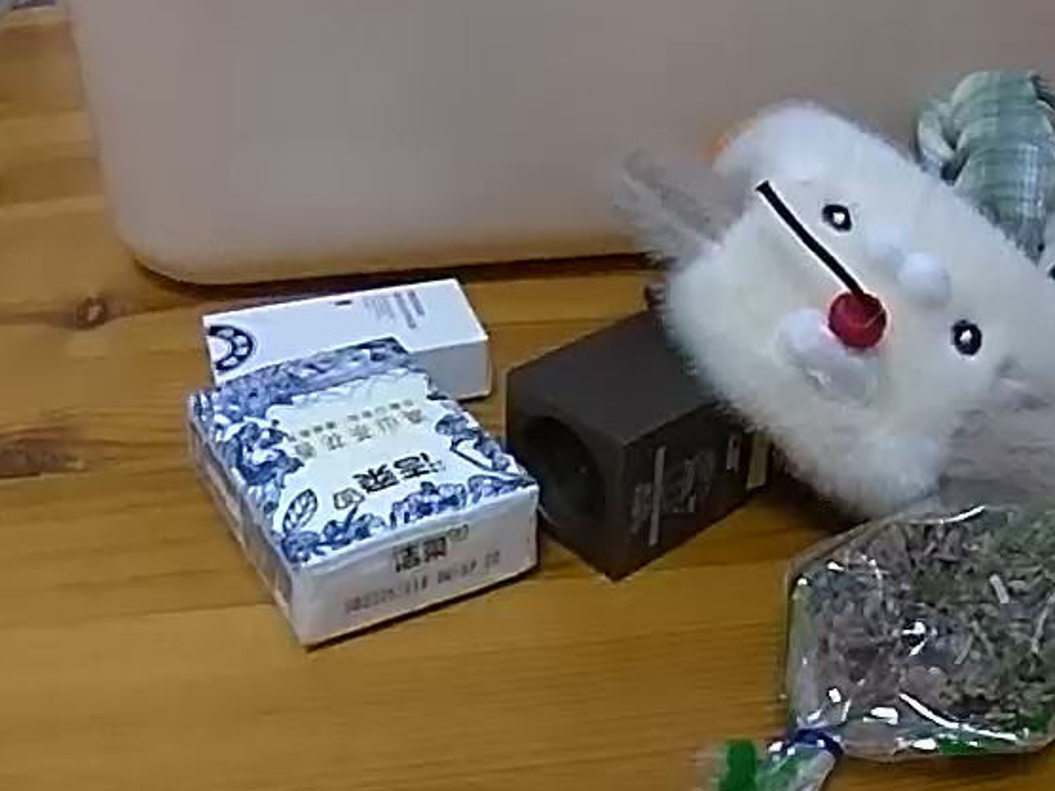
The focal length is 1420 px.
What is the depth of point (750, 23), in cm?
30.9
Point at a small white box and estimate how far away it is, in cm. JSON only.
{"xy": [351, 329], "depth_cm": 31.2}
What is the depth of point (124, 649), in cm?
25.5
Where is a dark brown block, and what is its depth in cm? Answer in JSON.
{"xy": [634, 452], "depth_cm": 25.1}
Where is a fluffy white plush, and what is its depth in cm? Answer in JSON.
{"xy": [881, 329], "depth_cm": 23.7}
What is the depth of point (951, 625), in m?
0.222
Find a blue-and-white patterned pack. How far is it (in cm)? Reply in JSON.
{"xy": [363, 505], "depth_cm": 25.0}
